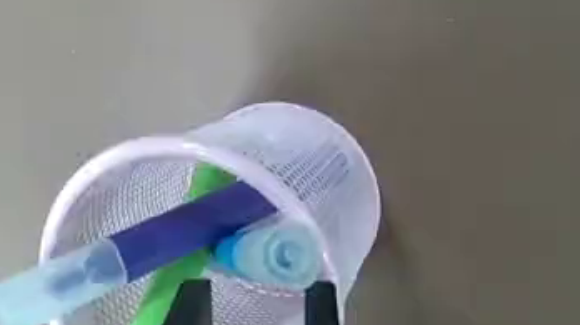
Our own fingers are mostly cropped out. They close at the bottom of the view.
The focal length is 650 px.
Q: How far from the tips of my gripper is the pink cup @ (322, 152)? No need to be exact. Tell me briefly.
A: The fingertips are 8 centimeters from the pink cup @ (322, 152).
Q: Figure out the three-component gripper-frame offset to the light-blue pen @ (275, 255). No need to be exact. Tell me briefly.
A: Head 0 centimeters right, 0 centimeters up and 3 centimeters forward.
